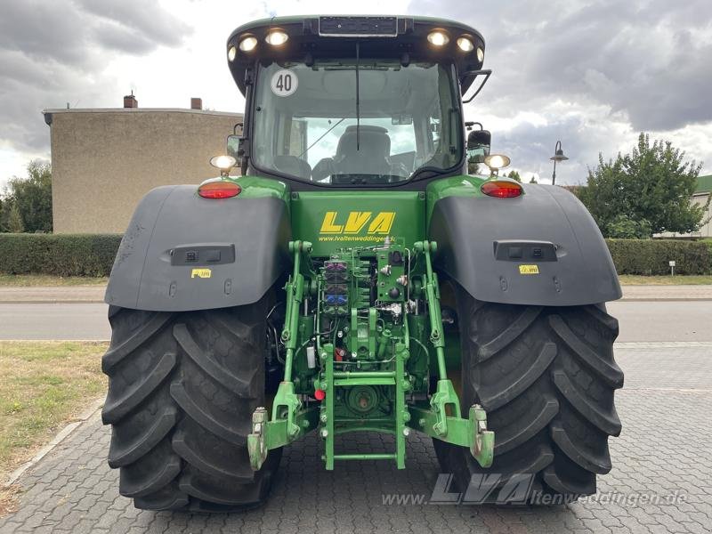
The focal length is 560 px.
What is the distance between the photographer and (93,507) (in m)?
3.28

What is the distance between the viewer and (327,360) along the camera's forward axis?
280cm

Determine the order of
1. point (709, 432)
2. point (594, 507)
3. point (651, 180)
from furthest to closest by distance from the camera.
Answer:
1. point (651, 180)
2. point (709, 432)
3. point (594, 507)

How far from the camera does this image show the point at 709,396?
618 cm

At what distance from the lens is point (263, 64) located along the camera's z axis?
385 centimetres

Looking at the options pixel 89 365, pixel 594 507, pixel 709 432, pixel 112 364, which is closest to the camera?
pixel 112 364

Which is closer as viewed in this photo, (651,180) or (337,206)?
(337,206)

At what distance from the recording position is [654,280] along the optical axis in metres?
20.5

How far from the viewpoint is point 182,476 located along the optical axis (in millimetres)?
2746

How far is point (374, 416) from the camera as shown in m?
3.00

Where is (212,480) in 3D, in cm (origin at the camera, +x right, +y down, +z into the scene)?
(-70, 104, 276)

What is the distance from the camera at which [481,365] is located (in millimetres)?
2771

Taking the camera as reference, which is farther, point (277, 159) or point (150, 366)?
point (277, 159)

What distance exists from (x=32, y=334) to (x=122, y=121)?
63.4 ft

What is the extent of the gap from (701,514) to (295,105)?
3.56m

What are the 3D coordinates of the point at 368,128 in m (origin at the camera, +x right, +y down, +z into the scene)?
(0.09, -0.94, 3.82)

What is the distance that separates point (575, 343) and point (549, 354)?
16cm

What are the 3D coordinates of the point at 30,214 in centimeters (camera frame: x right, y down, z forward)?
(-2735, -445, 4750)

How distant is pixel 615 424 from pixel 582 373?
0.30m

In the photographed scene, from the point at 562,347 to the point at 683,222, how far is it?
85.0 feet

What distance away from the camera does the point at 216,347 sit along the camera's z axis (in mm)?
2766

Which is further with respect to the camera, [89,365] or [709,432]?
[89,365]

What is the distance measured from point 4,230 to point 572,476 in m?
53.9
